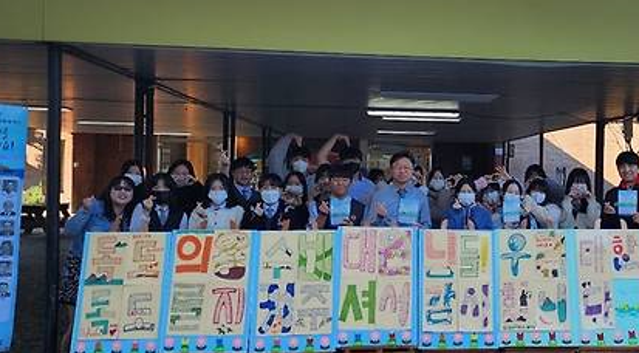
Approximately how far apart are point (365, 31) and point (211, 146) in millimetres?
18456

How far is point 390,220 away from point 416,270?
577 millimetres

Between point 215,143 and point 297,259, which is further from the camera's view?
point 215,143

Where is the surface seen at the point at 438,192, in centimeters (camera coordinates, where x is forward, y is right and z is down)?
(782, 120, 16)

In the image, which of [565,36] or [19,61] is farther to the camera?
[19,61]

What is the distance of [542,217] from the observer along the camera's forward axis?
6666 millimetres

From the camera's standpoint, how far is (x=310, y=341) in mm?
5890

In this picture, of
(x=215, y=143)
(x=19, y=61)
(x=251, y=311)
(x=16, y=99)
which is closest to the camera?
(x=251, y=311)

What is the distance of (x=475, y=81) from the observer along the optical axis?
26.7 feet

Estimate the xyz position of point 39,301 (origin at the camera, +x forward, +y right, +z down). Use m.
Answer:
(10.70, -3.72, 1.66)

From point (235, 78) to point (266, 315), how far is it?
325 cm

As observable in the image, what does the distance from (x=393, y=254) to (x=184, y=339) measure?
169cm

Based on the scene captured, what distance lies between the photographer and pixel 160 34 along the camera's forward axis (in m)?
5.98

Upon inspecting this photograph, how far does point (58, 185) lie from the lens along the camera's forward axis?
6.22m

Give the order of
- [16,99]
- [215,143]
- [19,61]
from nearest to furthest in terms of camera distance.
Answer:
[19,61] < [16,99] < [215,143]

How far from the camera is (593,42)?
6193mm

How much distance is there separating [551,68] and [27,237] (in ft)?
54.9

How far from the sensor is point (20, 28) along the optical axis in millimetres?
5835

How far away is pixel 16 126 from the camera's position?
6.09 metres

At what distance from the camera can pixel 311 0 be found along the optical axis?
6029 millimetres

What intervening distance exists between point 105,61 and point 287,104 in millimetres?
4512

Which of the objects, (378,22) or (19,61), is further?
(19,61)

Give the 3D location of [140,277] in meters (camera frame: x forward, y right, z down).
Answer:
(5.99, -1.35, 0.76)
